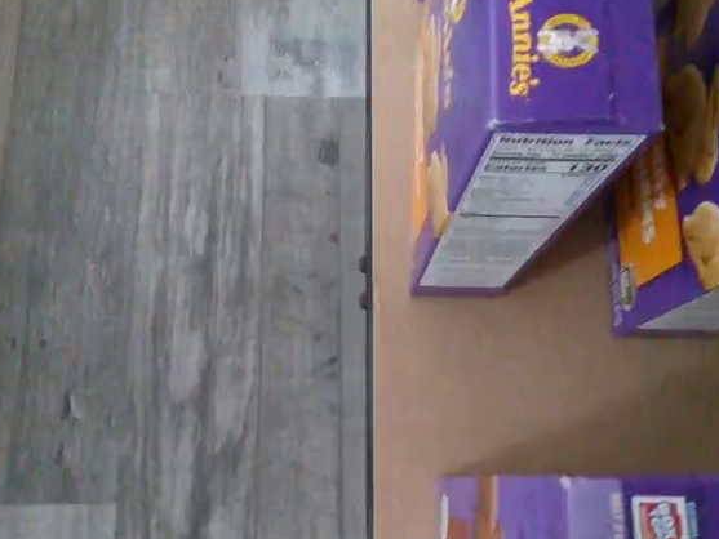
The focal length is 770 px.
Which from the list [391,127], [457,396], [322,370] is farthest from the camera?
[322,370]

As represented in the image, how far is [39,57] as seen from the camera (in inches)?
19.68

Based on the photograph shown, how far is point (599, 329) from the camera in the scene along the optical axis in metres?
0.40

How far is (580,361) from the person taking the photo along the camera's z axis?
39.3 centimetres

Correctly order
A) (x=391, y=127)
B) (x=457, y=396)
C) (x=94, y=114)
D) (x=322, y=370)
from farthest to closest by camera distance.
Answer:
(x=94, y=114) > (x=322, y=370) > (x=391, y=127) > (x=457, y=396)

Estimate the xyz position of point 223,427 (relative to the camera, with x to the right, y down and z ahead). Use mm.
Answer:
(-78, 90, 445)

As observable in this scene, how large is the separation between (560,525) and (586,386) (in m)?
0.21

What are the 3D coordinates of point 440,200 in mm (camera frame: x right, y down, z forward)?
(30, -26, 287)

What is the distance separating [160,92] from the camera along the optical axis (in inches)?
19.59

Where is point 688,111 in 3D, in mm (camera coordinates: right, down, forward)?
(134, -64, 320)

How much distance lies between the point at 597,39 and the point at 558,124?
27 millimetres

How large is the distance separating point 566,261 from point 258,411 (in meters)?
0.19

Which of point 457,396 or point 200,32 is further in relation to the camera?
point 200,32

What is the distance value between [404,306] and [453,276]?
0.151 feet

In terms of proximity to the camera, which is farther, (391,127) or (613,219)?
(391,127)

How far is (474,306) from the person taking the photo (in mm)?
398

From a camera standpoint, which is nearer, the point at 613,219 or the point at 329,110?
the point at 613,219

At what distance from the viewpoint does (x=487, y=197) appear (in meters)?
0.26

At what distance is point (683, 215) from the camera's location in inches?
12.63

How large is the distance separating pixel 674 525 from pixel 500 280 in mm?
194

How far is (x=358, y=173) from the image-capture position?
490mm

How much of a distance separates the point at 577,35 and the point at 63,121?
0.37 meters

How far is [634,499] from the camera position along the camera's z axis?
0.18 m
